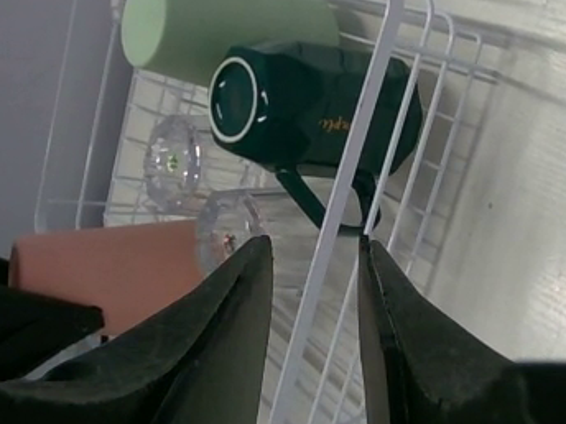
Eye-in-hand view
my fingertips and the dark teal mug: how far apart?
That's about 19.9 cm.
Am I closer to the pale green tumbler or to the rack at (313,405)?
Closer one's the pale green tumbler.
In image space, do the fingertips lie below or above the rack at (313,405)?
In the image, the fingertips are above the rack at (313,405).
